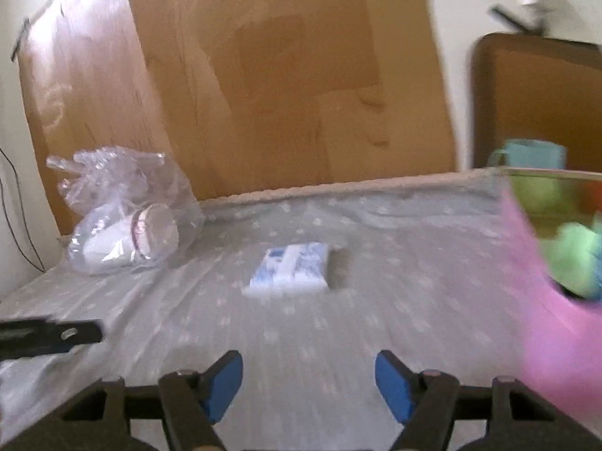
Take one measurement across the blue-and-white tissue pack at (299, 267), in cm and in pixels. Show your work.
True size ~ 7.1 cm
Edges: (255, 271), (327, 266)
Size in pixels = sqrt((327 - 255)**2 + (271 - 266)**2) = 72 px
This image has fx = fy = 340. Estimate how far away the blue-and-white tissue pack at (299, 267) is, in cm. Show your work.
Distance from the camera = focal length * true size / size in pixels = 340 * 7.1 / 72 = 33.5 cm
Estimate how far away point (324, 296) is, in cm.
28.5
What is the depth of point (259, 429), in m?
0.172
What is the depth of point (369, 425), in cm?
16.2
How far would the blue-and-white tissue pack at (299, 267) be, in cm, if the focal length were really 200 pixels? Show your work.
Distance from the camera = focal length * true size / size in pixels = 200 * 7.1 / 72 = 19.7 cm
